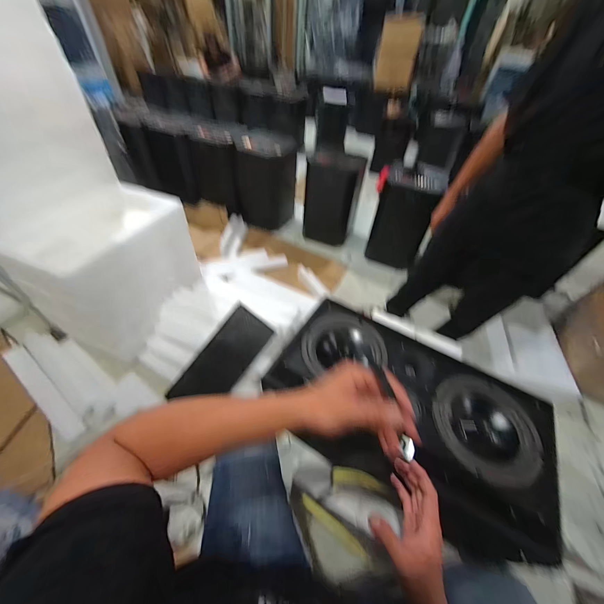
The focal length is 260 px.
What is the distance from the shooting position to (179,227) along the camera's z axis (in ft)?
4.19

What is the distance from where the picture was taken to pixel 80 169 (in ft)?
3.66

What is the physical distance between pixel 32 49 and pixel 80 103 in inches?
8.07

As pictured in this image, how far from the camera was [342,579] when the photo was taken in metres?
0.86

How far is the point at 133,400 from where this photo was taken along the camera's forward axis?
1151mm

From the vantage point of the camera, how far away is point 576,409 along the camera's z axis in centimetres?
130.6

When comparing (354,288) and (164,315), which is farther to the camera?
(354,288)

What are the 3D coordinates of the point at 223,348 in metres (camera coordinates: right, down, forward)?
(-0.353, 0.210, 1.171)

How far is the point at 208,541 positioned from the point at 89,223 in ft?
4.26

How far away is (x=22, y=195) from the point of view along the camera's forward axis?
977 mm

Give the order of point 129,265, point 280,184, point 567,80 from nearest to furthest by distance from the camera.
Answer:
point 567,80
point 129,265
point 280,184

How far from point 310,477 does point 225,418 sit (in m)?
0.40

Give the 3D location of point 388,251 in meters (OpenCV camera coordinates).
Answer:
(0.619, -0.360, 1.872)

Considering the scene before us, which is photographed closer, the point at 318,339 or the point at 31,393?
the point at 318,339

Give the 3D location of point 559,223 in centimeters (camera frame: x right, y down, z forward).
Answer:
(80.1, -24.3, 81.0)

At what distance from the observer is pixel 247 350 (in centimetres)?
115.3

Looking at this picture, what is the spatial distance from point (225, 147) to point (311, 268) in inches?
40.27

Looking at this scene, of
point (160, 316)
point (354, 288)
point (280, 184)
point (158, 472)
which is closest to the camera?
point (158, 472)

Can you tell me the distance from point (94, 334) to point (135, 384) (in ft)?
0.99

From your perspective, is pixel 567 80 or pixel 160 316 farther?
pixel 160 316

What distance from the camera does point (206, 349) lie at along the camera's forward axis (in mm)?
1195

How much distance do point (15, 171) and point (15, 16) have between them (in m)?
0.47

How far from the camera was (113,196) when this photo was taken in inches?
50.60
